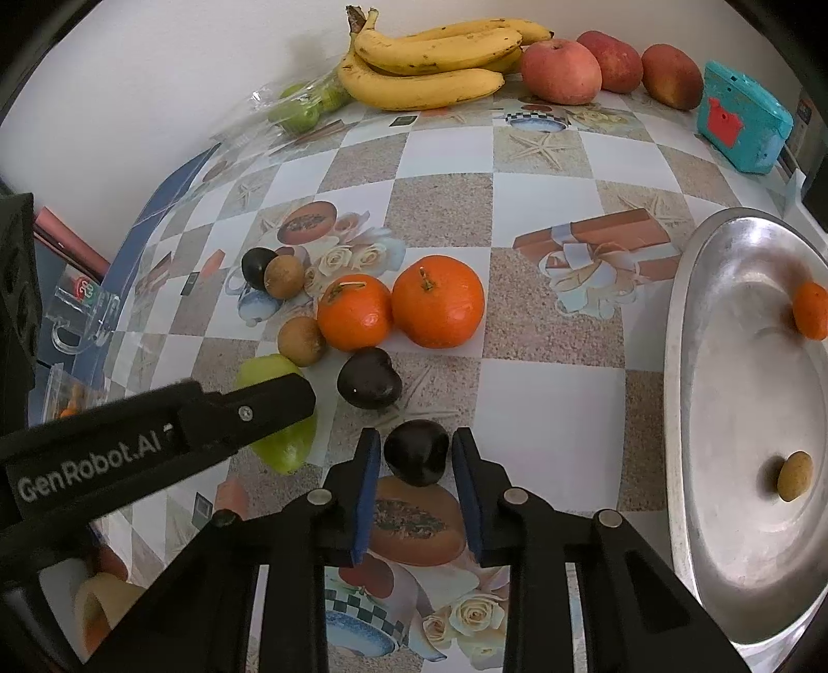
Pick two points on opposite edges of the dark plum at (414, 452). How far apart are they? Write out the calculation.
Actual size ≈ 2.6 cm
Edges: (410, 485), (420, 419)
Size in pixels = √((420 - 410)² + (485 - 419)²) = 67 px
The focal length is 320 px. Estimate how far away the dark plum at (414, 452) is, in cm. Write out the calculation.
Depth = focal length × actual size / size in pixels = 320 × 2.6 / 67 = 12.4 cm
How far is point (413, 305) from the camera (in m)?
0.123
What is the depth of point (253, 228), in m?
0.229
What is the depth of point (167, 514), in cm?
15.9
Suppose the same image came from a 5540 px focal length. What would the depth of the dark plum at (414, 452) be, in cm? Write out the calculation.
Depth = focal length × actual size / size in pixels = 5540 × 2.6 / 67 = 215.0 cm
